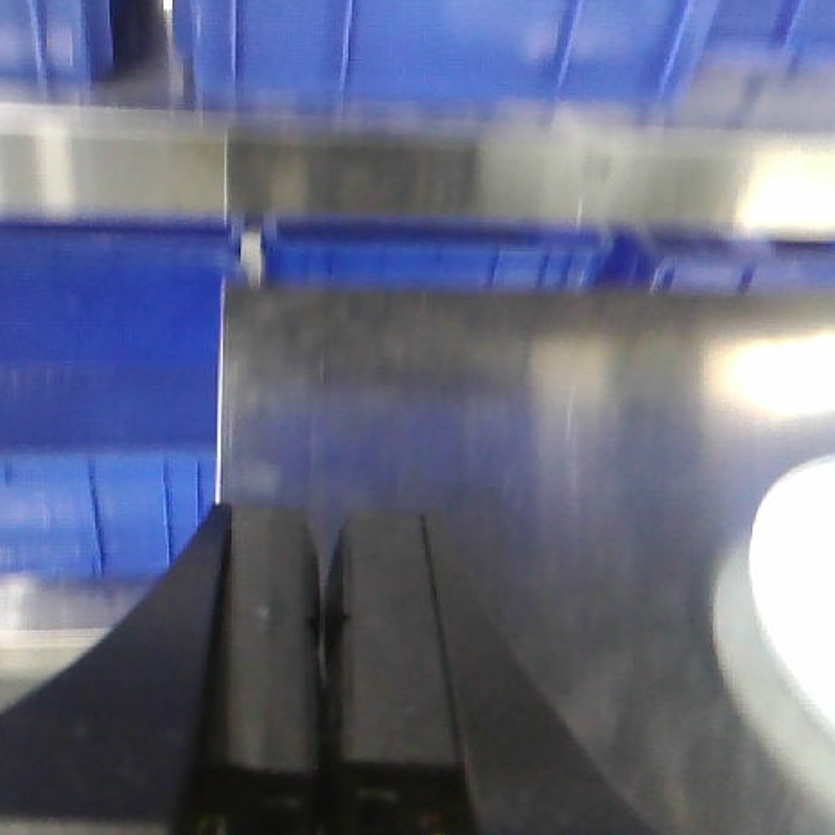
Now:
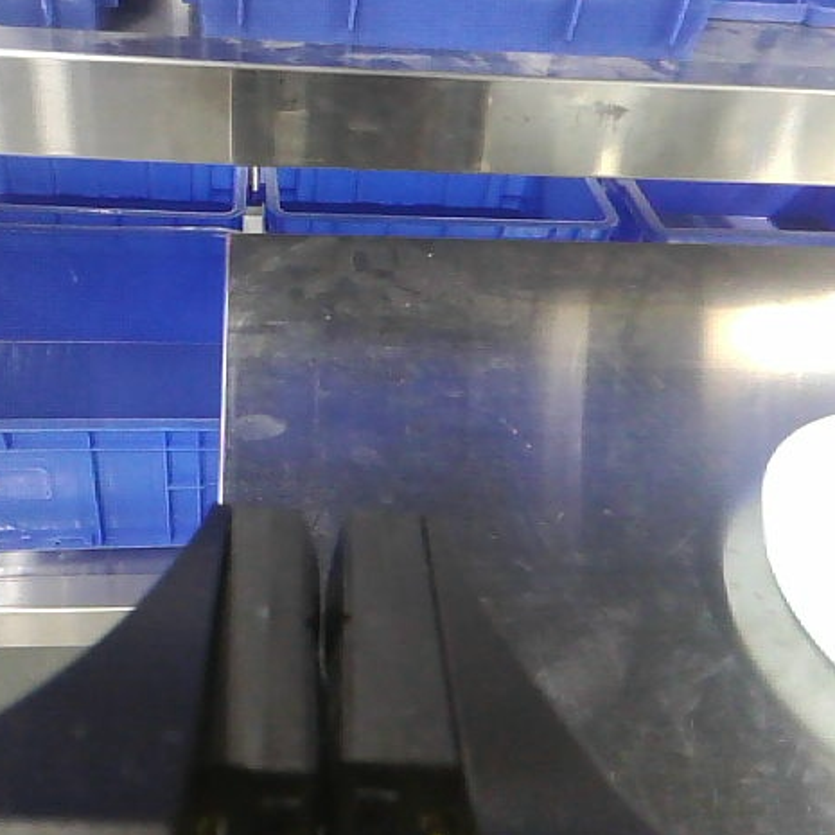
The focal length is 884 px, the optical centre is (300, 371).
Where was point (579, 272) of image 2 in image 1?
[572, 312]
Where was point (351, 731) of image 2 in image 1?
on the gripper
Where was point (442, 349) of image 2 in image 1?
[438, 392]
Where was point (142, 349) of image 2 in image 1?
[141, 375]
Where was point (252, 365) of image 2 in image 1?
[248, 412]
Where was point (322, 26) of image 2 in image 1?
[318, 72]
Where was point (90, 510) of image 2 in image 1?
[90, 538]
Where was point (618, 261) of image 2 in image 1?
[609, 308]
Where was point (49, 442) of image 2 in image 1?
[49, 474]
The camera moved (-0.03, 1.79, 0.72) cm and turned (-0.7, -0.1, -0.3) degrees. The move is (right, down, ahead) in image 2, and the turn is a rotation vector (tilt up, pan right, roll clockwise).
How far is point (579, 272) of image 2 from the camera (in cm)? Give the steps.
Same point in image 1: (572, 312)
Lens distortion: small
With the camera's turn undone = (572, 312) rotated by (0.7, 0.1, 0.3) degrees = (574, 303)
Disparity in y = 303 - 272 = 31 px
Pixels from centre = 303 - 371 = -68 px
Depth = (focal length · move down - pixels from centre · move ahead) / disparity = (884 · 1.79 - (-68) · 0.72) / 31 = (1582.36 - (-48.96)) / 31 = 1631.32 / 31 = 52.6 cm
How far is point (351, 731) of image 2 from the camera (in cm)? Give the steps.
Same point in image 1: it moves with the camera, so can't triangulate
Depth ≈ 7.9 cm
